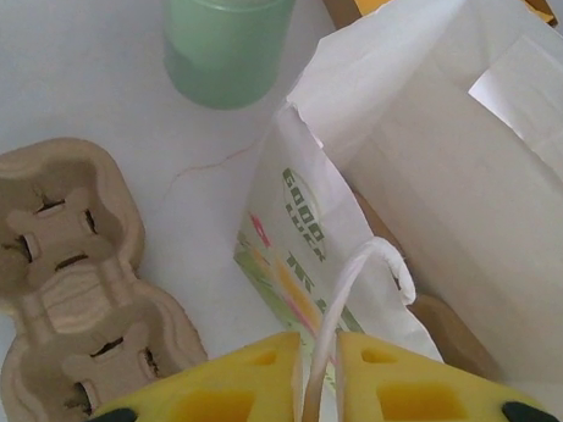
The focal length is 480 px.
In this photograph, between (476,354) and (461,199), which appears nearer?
(461,199)

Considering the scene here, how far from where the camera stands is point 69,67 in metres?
0.43

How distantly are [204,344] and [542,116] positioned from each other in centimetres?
28.4

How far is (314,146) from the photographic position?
0.15 metres

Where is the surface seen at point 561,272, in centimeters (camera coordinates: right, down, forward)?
(15.7, 3.5, 26.2)

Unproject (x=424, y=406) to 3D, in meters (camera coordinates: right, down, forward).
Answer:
(0.021, 0.029, 0.072)

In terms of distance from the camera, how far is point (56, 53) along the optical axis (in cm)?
42.8

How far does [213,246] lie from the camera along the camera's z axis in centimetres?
40.0

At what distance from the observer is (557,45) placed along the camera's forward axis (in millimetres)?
181

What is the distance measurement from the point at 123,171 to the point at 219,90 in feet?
0.34

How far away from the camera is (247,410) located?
0.07 m

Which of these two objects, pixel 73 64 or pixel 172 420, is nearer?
pixel 172 420

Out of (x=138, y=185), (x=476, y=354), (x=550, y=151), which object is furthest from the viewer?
(x=138, y=185)

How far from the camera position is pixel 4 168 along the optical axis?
0.32 metres

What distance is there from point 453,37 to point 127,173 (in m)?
0.29

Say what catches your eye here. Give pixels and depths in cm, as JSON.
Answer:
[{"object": "green tumbler", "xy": [226, 22], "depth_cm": 32.1}, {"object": "pulp cup carrier", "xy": [48, 254], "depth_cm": 34.3}, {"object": "paper bag", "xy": [506, 204], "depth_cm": 26.4}, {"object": "bench", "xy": [43, 33], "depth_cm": 43.1}]

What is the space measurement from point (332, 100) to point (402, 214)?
0.17 meters

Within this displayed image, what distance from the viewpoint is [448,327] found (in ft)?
1.23
